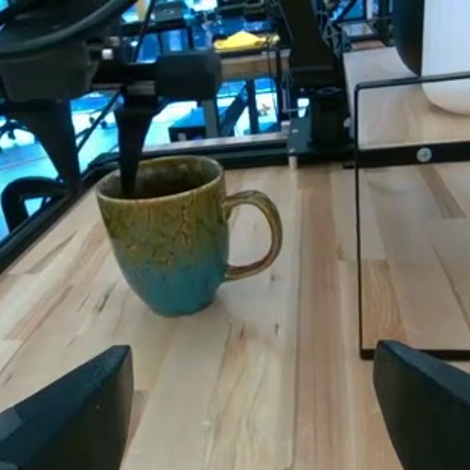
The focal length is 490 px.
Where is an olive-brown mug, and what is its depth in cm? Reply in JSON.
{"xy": [169, 242], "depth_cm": 37.3}
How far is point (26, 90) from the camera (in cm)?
29.7
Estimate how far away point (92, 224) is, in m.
0.64
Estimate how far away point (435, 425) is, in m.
0.08
